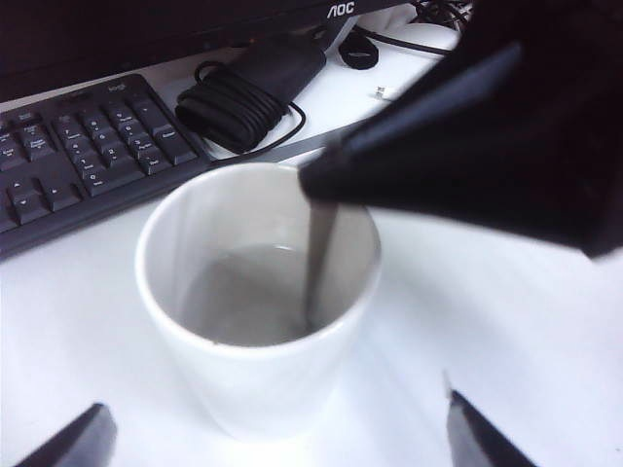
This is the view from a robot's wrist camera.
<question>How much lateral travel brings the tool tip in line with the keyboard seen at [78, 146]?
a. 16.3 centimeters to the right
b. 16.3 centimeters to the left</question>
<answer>b. 16.3 centimeters to the left</answer>
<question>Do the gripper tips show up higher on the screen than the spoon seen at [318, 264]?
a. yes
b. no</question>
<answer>b. no</answer>
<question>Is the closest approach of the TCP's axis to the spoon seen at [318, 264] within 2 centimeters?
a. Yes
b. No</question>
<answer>b. No</answer>
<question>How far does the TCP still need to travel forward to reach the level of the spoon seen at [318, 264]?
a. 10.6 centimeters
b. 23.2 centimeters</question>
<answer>a. 10.6 centimeters</answer>
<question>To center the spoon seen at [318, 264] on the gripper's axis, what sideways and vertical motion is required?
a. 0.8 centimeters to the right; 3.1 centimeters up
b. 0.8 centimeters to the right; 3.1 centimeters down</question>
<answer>b. 0.8 centimeters to the right; 3.1 centimeters down</answer>
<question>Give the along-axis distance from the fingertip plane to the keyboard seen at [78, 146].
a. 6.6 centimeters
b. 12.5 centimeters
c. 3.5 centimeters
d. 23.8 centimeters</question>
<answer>d. 23.8 centimeters</answer>
